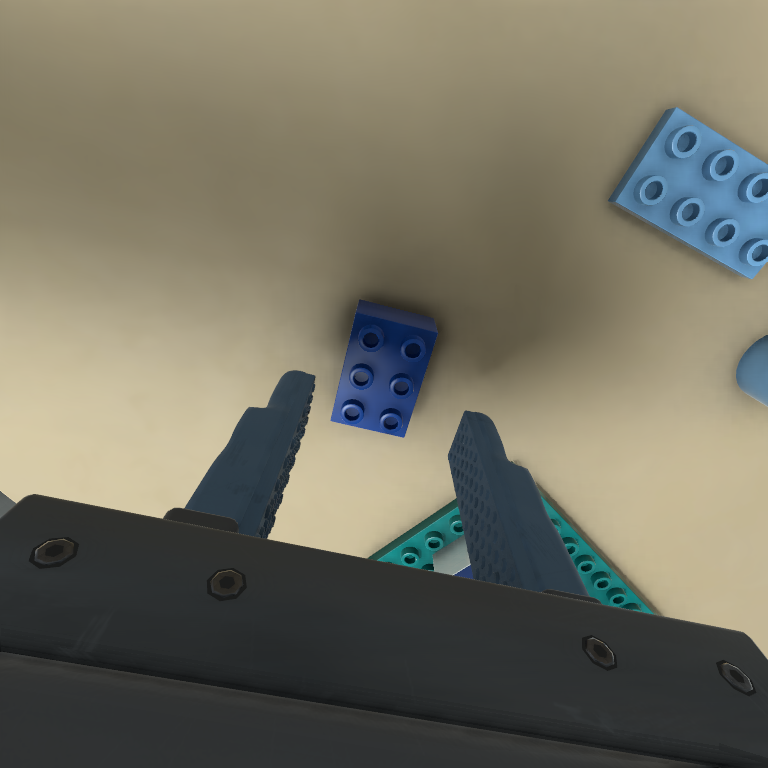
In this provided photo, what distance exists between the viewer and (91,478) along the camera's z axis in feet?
0.715

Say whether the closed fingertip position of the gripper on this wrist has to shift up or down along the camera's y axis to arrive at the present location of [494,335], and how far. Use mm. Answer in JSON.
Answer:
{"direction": "up", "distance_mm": 32}

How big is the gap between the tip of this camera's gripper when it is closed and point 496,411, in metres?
0.068

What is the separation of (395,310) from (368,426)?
4.9cm

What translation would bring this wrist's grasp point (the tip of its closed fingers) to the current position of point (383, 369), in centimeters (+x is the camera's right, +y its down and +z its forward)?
(0.0, -1.7, 1.7)

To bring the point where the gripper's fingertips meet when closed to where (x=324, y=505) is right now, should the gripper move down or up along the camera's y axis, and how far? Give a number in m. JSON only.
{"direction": "down", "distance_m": 0.051}

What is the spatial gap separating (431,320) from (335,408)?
0.172 feet

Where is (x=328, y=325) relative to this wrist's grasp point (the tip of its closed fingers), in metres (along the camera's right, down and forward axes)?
(-0.023, -0.036, 0.030)

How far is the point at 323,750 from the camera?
41 millimetres

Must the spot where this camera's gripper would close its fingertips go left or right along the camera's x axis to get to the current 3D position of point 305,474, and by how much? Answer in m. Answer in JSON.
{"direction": "left", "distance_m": 0.039}

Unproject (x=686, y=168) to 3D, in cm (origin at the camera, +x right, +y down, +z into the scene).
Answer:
(10.3, -7.4, 14.9)

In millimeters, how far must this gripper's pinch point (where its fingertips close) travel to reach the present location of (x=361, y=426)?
30

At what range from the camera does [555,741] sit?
0.050 metres

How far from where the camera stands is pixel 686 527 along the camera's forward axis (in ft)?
0.739

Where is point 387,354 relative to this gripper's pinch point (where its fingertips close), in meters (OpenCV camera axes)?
(0.001, -0.023, 0.014)

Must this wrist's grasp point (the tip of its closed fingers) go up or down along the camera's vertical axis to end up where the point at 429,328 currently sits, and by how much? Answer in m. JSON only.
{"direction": "up", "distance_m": 0.032}

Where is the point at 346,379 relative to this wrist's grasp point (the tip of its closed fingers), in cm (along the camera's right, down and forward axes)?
(-1.5, -1.3, 1.9)

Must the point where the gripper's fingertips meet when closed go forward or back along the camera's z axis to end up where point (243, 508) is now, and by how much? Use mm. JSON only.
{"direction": "back", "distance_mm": 69}

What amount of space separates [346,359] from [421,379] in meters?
0.030

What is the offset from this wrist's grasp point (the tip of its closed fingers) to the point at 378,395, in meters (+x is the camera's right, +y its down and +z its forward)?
(-0.002, -0.007, 0.022)
